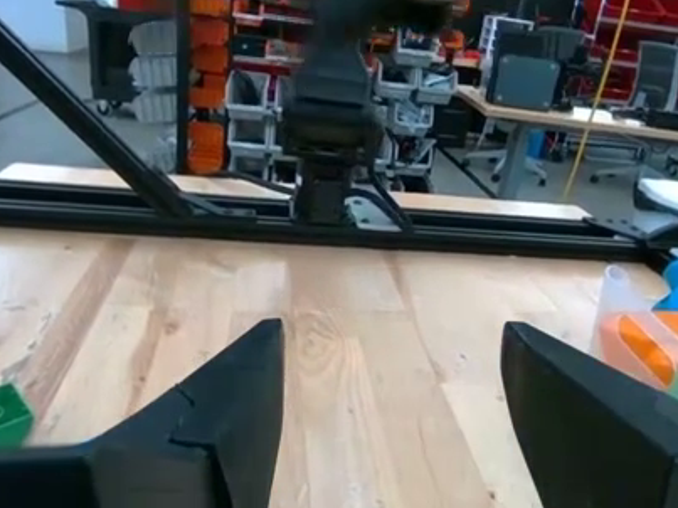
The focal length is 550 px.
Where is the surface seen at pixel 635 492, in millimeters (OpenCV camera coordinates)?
(36, 29, 65)

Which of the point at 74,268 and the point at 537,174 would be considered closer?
the point at 74,268

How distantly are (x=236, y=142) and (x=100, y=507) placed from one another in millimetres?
2287

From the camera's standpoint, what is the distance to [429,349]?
0.39 meters

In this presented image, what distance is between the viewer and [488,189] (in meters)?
3.46

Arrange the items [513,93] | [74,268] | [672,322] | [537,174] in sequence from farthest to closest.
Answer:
[537,174], [513,93], [74,268], [672,322]

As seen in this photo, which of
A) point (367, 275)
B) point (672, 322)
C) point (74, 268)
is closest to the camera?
point (672, 322)

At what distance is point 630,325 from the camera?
0.33m

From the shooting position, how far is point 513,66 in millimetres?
2063

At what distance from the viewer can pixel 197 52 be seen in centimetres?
230.4

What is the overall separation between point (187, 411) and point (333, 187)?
46.5 cm

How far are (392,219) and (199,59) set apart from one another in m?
2.04

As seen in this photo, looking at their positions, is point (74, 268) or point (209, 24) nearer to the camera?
point (74, 268)

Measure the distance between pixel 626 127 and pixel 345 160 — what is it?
192.4cm

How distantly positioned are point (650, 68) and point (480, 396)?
4511 millimetres

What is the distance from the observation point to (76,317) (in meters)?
0.38

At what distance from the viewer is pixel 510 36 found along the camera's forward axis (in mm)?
2078

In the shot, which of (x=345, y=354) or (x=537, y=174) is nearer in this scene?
(x=345, y=354)

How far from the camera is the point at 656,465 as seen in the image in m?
0.06

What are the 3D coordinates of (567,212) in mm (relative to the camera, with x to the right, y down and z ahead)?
(301, -54, 706)

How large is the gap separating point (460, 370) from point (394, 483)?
116 mm

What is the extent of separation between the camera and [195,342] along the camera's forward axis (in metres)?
0.37

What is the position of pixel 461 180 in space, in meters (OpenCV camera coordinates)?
(0.802, -0.477, 3.520)
